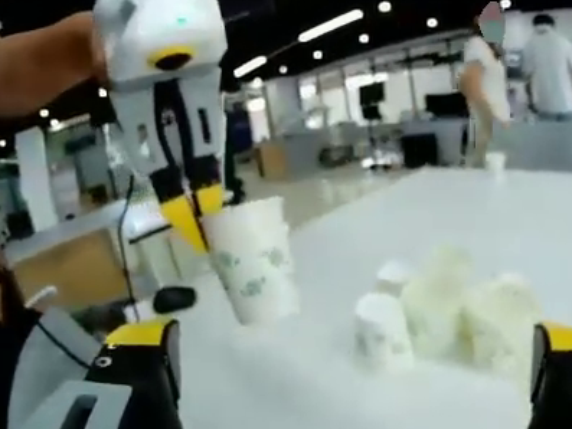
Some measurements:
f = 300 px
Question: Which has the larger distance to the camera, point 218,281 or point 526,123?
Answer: Point 526,123.

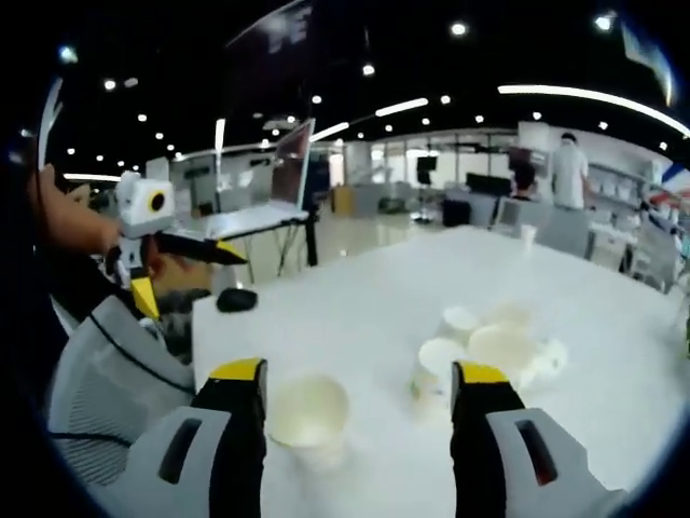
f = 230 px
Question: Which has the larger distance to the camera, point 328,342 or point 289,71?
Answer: Point 289,71.

